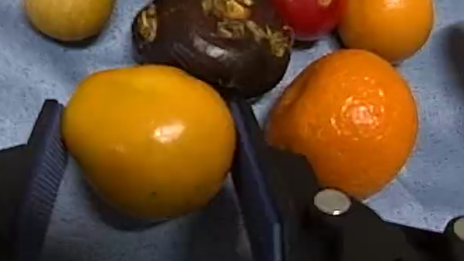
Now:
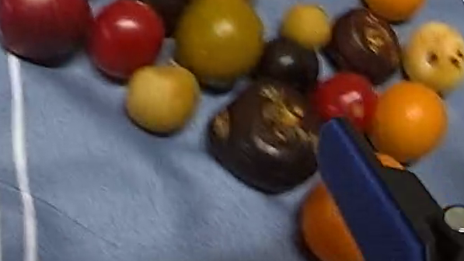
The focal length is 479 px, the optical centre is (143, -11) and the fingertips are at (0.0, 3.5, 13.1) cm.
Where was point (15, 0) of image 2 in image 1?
out of view
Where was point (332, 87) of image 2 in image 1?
out of view
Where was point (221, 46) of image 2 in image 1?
out of view
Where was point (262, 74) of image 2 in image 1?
out of view
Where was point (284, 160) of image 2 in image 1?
[233, 64]
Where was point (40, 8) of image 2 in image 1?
out of view
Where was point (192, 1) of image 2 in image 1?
out of view
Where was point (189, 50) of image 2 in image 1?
out of view
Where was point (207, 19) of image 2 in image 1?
out of view
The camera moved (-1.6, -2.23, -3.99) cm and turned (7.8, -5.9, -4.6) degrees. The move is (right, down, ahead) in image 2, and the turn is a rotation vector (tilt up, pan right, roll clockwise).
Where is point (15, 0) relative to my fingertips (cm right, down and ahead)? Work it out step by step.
Match in image 1: out of view, so can't triangulate
Estimated depth ~ 18.0 cm
Right of the camera ~ -5.0 cm
Down from the camera ~ 0.4 cm
From the fingertips = (right, down, depth) - fingertips = (-5.0, 0.4, 18.0) - (0.0, 3.5, 13.1) = (-5.0, -3.1, 4.9) cm
Would closing now pinch that exact spot? no
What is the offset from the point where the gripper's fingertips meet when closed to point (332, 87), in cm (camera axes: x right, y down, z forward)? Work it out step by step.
Match in image 1: out of view, so can't triangulate
Estimated depth ~ 18.9 cm
Right of the camera ~ 8.0 cm
Down from the camera ~ 4.2 cm
From the fingertips = (right, down, depth) - fingertips = (8.0, 4.2, 18.9) - (0.0, 3.5, 13.1) = (8.0, 0.7, 5.8) cm
Would closing now pinch that exact spot? no
